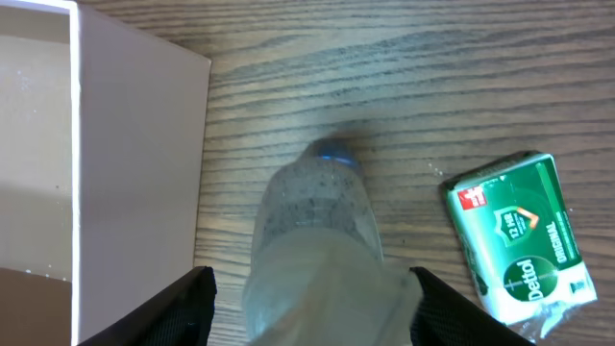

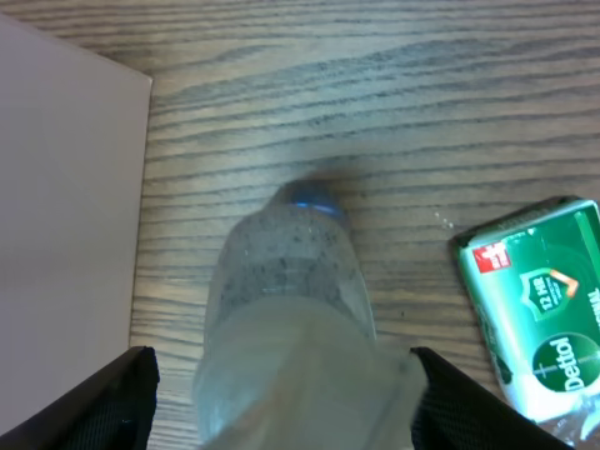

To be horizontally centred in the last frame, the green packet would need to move left.
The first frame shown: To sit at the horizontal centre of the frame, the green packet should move left.
